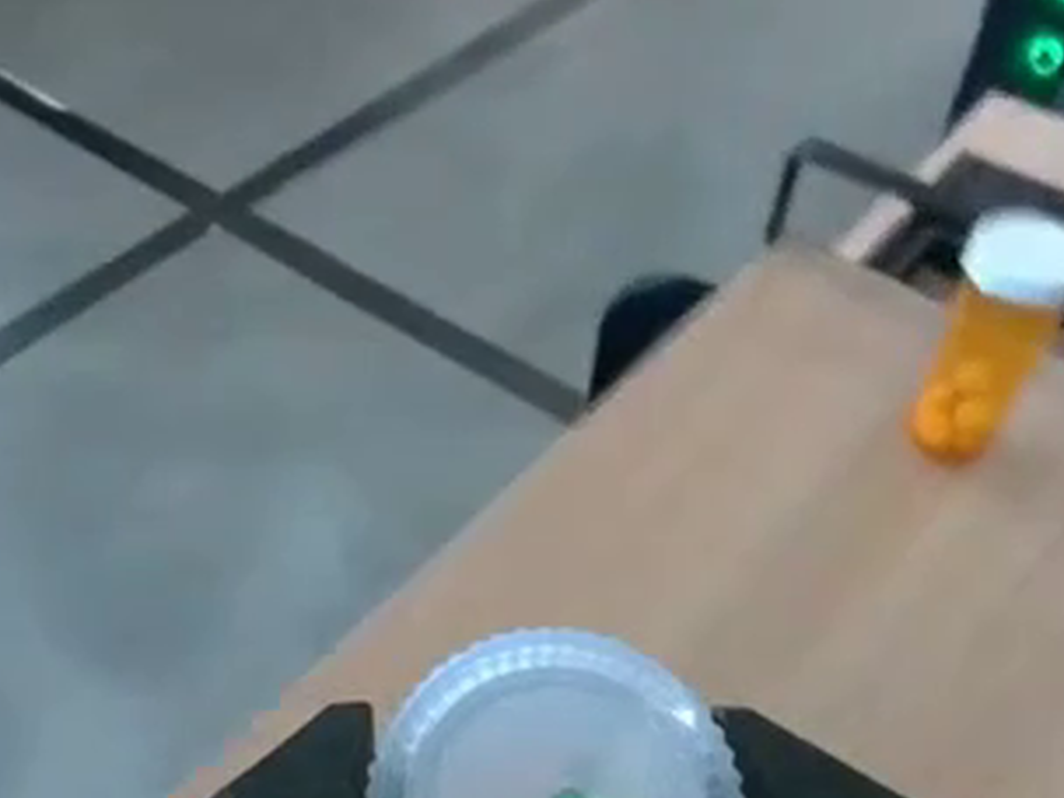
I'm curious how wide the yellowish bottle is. 2.4 cm
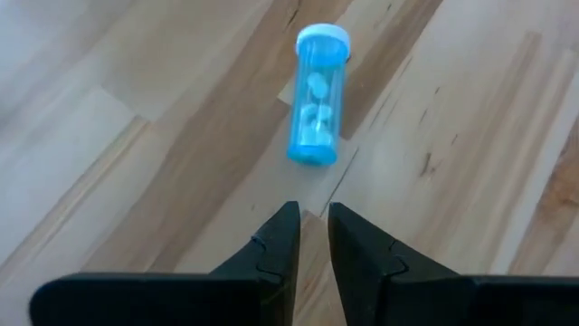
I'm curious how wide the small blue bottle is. 2.2 cm
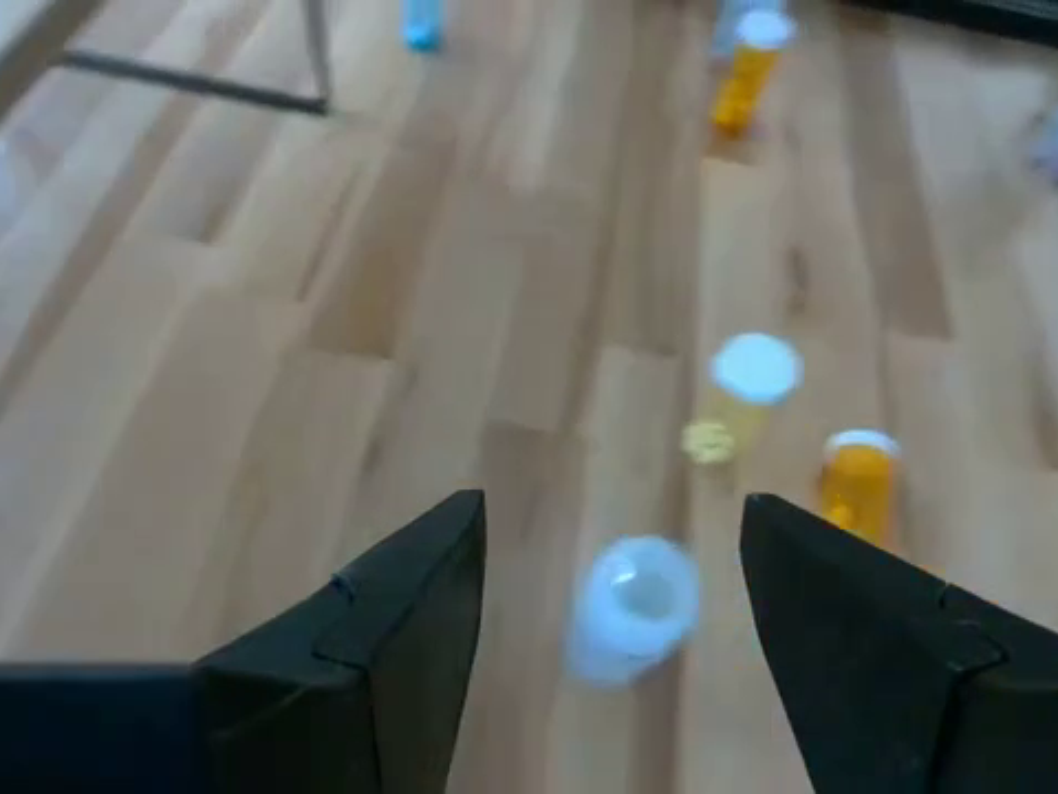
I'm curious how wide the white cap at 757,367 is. 3.1 cm
